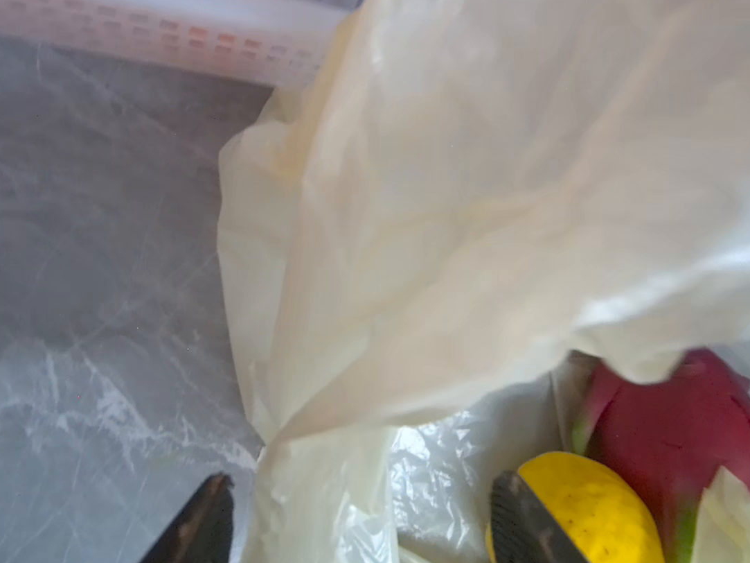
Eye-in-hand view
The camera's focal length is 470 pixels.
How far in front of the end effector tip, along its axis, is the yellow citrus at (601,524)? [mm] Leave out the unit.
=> 70
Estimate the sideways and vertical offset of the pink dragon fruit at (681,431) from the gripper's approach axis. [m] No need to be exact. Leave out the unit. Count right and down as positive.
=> [+0.16, +0.10]
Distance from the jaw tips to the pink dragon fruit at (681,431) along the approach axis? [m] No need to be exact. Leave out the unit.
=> 0.11
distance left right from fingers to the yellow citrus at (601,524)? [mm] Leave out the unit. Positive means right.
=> +105
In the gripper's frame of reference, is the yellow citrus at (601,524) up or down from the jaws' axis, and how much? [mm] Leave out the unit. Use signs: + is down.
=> +116
